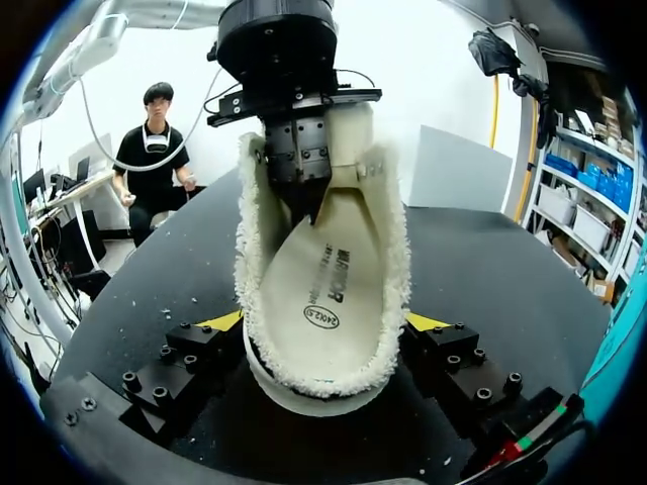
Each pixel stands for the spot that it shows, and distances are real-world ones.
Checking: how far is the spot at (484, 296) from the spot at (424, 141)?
I get 249 mm.

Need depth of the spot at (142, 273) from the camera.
I'd estimate 149 mm.

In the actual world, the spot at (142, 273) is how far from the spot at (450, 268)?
approx 307 mm

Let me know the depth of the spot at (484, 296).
The depth is 150 mm.

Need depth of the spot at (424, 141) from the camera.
Close to 287 mm.

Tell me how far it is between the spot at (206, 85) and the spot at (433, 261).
approx 1607 mm

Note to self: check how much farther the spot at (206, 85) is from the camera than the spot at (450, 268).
That's about 810 mm.

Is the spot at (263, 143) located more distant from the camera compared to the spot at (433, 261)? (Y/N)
N

